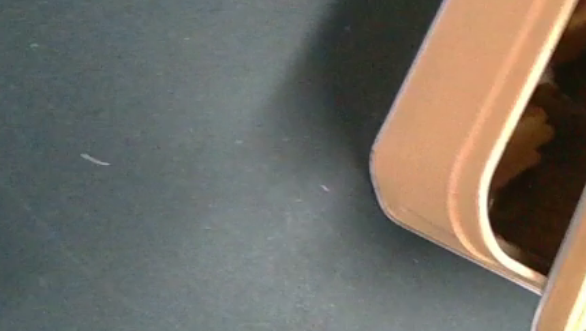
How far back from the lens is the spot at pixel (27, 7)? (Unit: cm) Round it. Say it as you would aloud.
Fifteen centimetres.
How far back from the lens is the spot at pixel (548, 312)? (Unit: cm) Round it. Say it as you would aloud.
Thirteen centimetres.
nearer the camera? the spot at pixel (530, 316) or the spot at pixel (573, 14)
The spot at pixel (573, 14).
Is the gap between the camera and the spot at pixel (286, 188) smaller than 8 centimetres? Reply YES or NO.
NO.
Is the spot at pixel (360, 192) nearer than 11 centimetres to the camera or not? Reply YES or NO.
NO.
